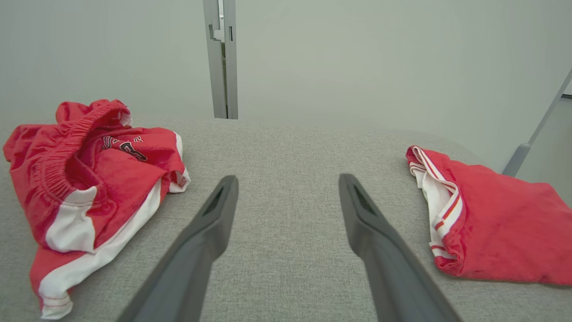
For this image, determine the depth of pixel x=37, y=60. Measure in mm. 709 mm
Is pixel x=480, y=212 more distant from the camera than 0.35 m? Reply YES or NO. NO
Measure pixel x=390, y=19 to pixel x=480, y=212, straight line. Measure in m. 0.58 m
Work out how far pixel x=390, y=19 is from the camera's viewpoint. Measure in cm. 65 cm
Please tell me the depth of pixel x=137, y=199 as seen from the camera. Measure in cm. 22 cm
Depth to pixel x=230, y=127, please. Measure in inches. 17 in
